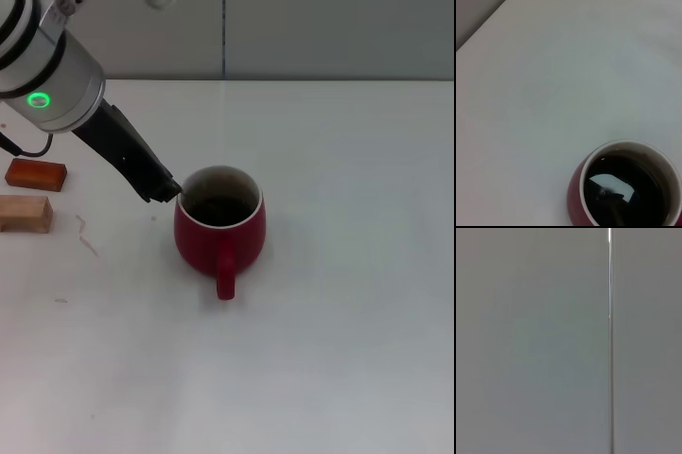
Query: how far away is pixel x=636, y=95 from pixel x=535, y=110
[cm]
Result: 12.3 cm
Query: Distance of the blue spoon near x=619, y=217 from the lens, in cm?
Result: 29.0 cm
Query: Let me know how far beyond pixel x=498, y=203 pixel x=536, y=41 sits along the viewing direction. [cm]
Result: 8.8 cm
Query: From this vantage point, how far off is pixel x=535, y=110, in cm?
Result: 35.4 cm
Query: Find the real distance, not the image one, between the blue spoon near x=619, y=217 and pixel x=498, y=203. [cm]
Result: 12.1 cm
Query: Is pixel x=646, y=118 nearer than 24 cm to the camera or not? Write 1 for yes and 0 for no.
Result: 0
Query: the depth at pixel x=636, y=95, in cm?
Result: 36.8 cm
Query: Is the camera more than 70 cm away from pixel x=611, y=109? Write 1 for yes and 0 for no.
Result: 0
